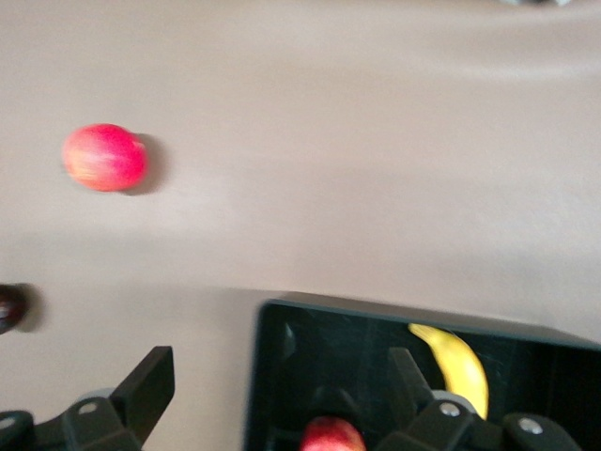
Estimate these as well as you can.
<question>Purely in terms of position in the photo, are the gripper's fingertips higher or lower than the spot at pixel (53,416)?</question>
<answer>The gripper's fingertips are higher in the photo.</answer>
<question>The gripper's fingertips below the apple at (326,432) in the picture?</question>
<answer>No.</answer>
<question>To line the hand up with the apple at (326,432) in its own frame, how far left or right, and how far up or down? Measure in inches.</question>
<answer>It's 1.3 in right and 6.3 in down in the gripper's frame.</answer>
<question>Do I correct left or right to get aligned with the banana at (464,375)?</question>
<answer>That's right.</answer>
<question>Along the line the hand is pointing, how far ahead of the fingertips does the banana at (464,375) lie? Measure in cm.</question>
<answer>The banana at (464,375) is 19.0 cm ahead.</answer>
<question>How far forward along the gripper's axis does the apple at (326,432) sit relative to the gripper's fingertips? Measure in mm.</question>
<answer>Approximately 187 mm.</answer>
